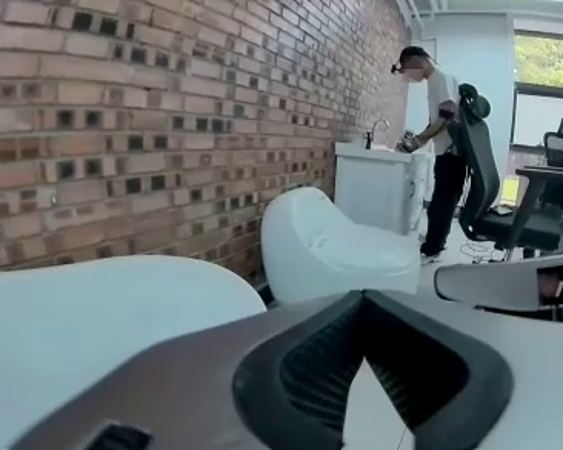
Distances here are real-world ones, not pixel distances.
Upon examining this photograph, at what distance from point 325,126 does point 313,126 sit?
13.0 cm

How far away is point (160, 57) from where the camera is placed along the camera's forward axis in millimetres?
591

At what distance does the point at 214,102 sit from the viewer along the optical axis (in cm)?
77.8

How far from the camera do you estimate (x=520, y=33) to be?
4.059 feet

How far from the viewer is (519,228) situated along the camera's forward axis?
0.649m

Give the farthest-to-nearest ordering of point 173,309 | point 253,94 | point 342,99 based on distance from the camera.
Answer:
point 342,99 → point 253,94 → point 173,309

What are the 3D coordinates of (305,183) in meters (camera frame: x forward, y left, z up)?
(1.309, -0.129, 0.233)

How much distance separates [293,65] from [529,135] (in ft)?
10.386

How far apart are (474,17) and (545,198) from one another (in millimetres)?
2547

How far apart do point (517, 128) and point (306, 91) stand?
2955 millimetres

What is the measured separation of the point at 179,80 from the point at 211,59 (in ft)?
0.478

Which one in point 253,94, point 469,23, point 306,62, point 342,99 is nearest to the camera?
point 253,94

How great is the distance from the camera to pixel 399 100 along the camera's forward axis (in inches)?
86.26

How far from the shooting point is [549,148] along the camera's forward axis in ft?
2.968

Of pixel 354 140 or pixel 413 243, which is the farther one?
pixel 354 140

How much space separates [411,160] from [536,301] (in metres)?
1.273

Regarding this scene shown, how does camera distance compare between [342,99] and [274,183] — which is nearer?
[274,183]

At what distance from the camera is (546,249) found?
1.956ft

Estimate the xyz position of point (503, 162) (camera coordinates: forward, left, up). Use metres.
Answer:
(1.866, -2.608, 0.644)

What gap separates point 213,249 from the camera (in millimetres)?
974

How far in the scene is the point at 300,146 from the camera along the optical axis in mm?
1189

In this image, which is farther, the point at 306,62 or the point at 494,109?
the point at 494,109

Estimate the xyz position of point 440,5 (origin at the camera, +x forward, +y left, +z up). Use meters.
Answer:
(1.513, -1.731, 2.601)
